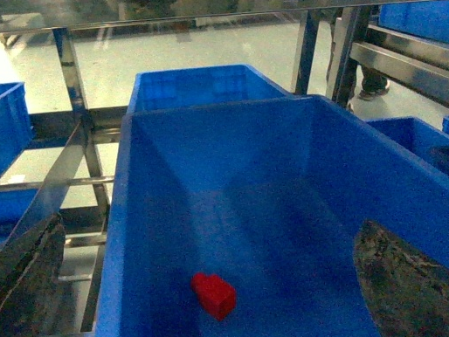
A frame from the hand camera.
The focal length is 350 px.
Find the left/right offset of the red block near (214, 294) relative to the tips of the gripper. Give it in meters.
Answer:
0.035 m to the right
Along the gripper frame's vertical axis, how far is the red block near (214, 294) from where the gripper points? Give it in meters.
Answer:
0.288 m down
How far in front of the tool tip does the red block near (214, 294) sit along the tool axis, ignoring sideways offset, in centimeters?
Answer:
19.3 cm
